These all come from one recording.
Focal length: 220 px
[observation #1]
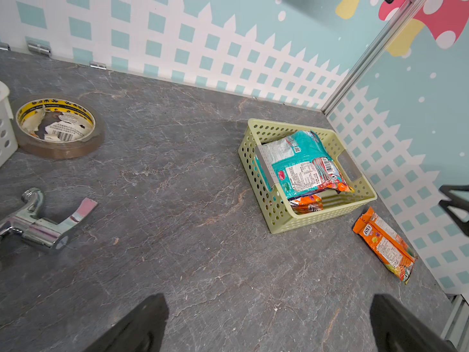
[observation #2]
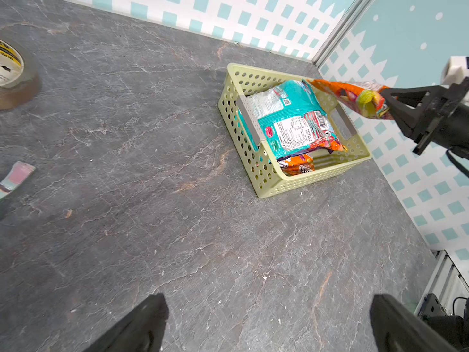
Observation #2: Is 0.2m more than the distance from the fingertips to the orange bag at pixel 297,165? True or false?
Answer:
False.
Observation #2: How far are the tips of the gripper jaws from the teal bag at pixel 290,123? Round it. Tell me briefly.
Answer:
0.31m.
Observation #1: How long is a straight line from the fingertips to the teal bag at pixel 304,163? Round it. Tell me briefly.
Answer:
Close to 0.35m.
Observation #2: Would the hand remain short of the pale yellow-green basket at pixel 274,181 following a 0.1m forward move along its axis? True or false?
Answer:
True.
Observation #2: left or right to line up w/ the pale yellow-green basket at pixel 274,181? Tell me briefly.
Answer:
My answer: right.
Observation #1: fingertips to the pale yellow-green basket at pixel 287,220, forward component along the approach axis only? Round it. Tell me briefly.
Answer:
Estimated 0.23m.
